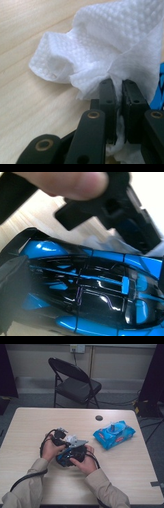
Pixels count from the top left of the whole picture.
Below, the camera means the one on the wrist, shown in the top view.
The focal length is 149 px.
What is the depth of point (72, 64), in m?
0.093
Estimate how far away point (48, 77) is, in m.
0.102
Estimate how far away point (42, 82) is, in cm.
10.8
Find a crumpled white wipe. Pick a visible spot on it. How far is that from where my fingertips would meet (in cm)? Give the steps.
Where the fingertips would meet: at (115, 91), depth ≈ 11.4 cm
Crumpled white wipe: at (111, 44), depth ≈ 9.6 cm
Forward = object depth - fingertip depth = 9.6 - 11.4 = -1.8 cm
Right of the fingertips ≈ -0.4 cm
Down from the fingertips ≈ -3.2 cm
Total distance = sqrt(forward^2 + right^2 + down^2) = sqrt((-1.8)^2 + (-0.4)^2 + (-3.2)^2) = 3.7 cm
